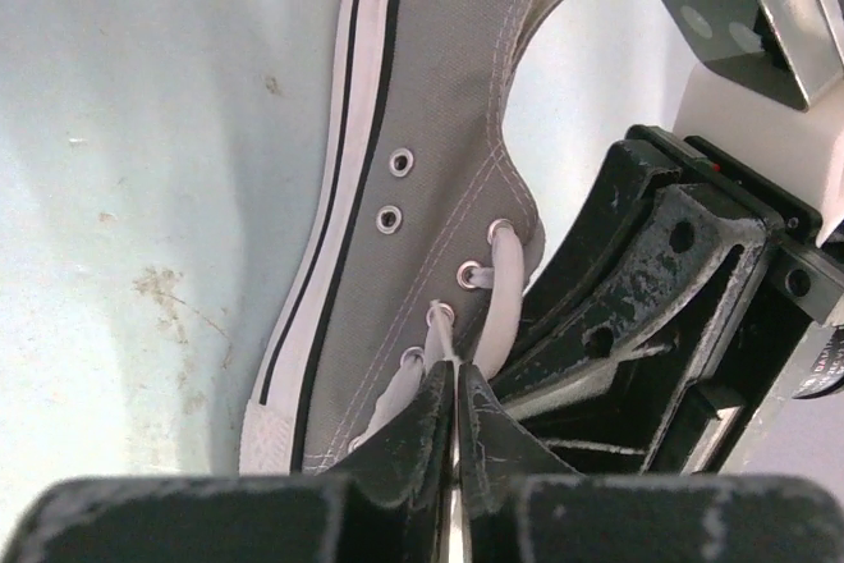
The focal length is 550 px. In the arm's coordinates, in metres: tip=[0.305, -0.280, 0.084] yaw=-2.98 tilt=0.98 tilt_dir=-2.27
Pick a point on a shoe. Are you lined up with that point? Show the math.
Shoe: pixel (427, 214)
Spot straight below the gripper: (378, 346)
Error right in the image ≈ 0.018 m
Error up in the image ≈ 0.040 m
Image right, in the arm's axes = (cos(yaw), sin(yaw)) = (cos(-2.98), sin(-2.98)) = (-0.987, -0.161)
Image up, in the arm's axes = (-sin(yaw), cos(yaw)) = (0.161, -0.987)
Move = error right · image right + error up · image up = 0.018 · (-0.987, -0.161) + 0.040 · (0.161, -0.987) = (-0.011, -0.042) m
Goal = tip + move = (0.305, -0.280) + (-0.011, -0.042) = (0.294, -0.322) m
Distance to move = √((-0.011)² + (-0.042)²) = 0.043 m
Lined up (within 0.02 m)? 0.043 ≥ 0.02, so no
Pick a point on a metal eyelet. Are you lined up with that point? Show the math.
Metal eyelet: pixel (390, 216)
Spot straight below the gripper: (378, 346)
Error right in the image ≈ 0.011 m
Error up in the image ≈ 0.039 m
Image right, in the arm's axes = (cos(yaw), sin(yaw)) = (cos(-2.98), sin(-2.98)) = (-0.987, -0.161)
Image up, in the arm's axes = (-sin(yaw), cos(yaw)) = (0.161, -0.987)
Move = error right · image right + error up · image up = 0.011 · (-0.987, -0.161) + 0.039 · (0.161, -0.987) = (-0.005, -0.040) m
Goal = tip + move = (0.305, -0.280) + (-0.005, -0.040) = (0.300, -0.320) m
Distance to move = √((-0.005)² + (-0.040)²) = 0.040 m
Lined up (within 0.02 m)? 0.040 ≥ 0.02, so no
